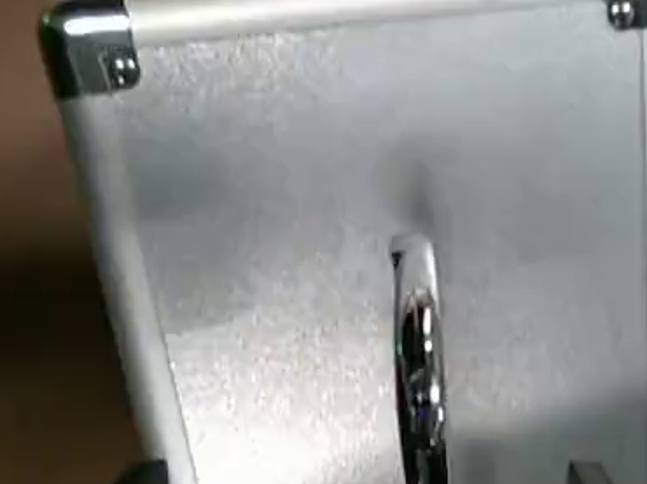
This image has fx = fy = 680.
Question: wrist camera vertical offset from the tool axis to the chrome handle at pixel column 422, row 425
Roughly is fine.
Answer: Move 9mm up.

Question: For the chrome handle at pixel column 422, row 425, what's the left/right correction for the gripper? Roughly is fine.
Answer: Close to 11mm to the right.

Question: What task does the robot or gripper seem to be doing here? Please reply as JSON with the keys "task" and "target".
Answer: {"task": "possibly approaching a handle to grasp or pull it", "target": "shiny metal handle on a silver panel"}

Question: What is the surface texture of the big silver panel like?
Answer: It has a fine, speckled texture that glitters where the light hits it.

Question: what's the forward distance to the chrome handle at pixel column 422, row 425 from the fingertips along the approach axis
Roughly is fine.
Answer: 7mm or so.

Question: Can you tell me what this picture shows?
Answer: It's a close-up, slightly blurry view of a silver case or box-like object with a shiny metal handle, metal corner pieces and a brown background at the left.

